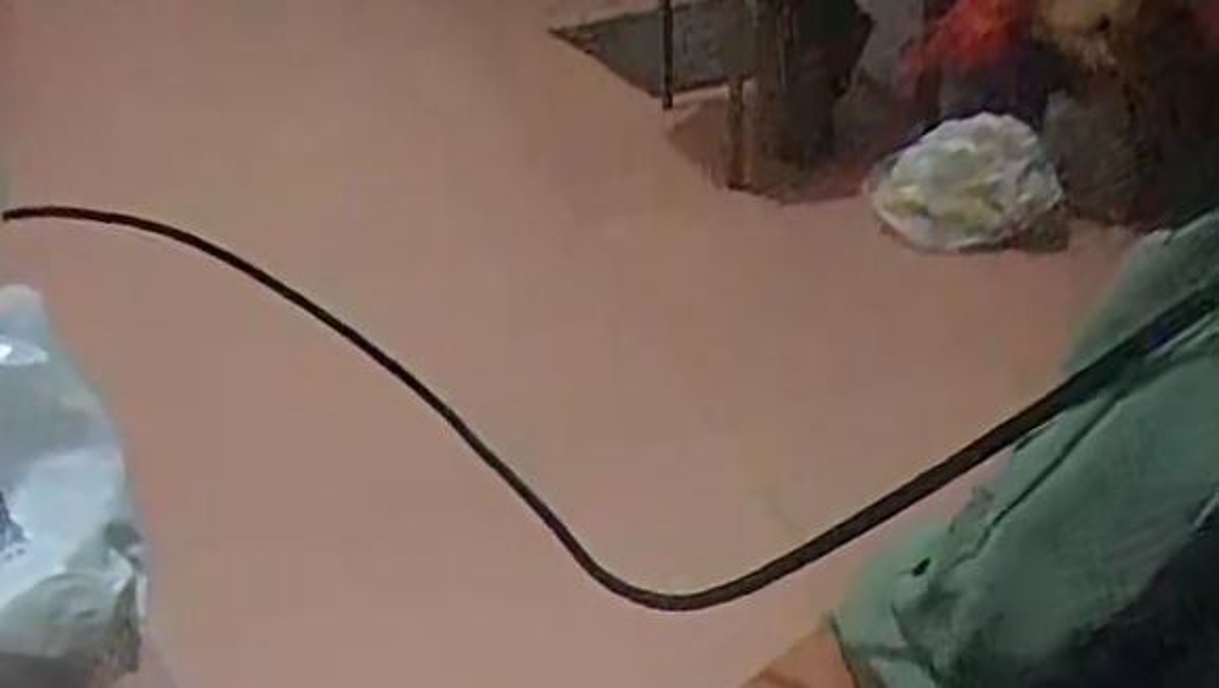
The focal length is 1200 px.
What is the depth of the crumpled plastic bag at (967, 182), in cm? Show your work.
Endpoints: (864, 184), (1061, 185)
True size ~ 29.6 cm
Size in pixels = sqrt((1061 - 864)**2 + (185 - 184)**2) = 197 px
Depth = focal length * true size / size in pixels = 1200 * 29.6 / 197 = 180.3 cm
